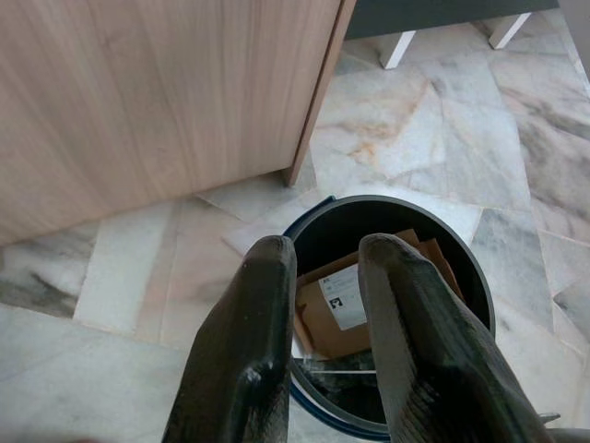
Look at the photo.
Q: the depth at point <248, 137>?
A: 0.575 m
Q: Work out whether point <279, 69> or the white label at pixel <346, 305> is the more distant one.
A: the white label at pixel <346, 305>
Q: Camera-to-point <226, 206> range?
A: 0.773 m
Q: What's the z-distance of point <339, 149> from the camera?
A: 0.875 m
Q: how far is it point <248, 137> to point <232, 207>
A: 0.230 m
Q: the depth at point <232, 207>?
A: 0.775 m
